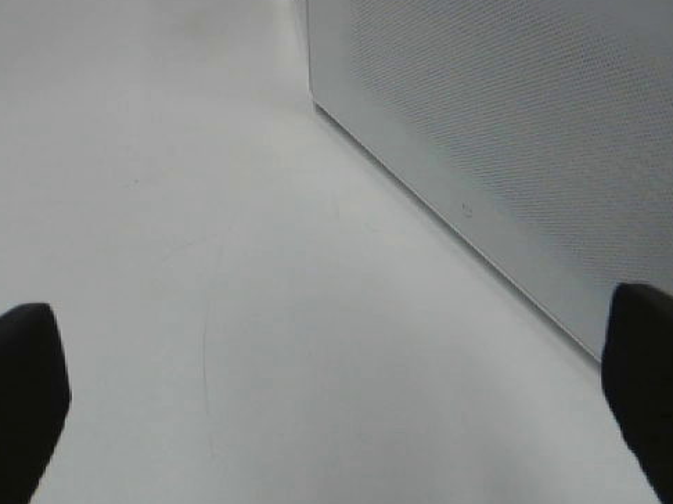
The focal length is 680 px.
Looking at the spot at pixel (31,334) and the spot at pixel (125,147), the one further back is the spot at pixel (125,147).
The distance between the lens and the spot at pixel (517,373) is 395 millimeters.
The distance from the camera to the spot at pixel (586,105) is 306 millimeters.
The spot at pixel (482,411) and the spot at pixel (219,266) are 186 millimeters apart.
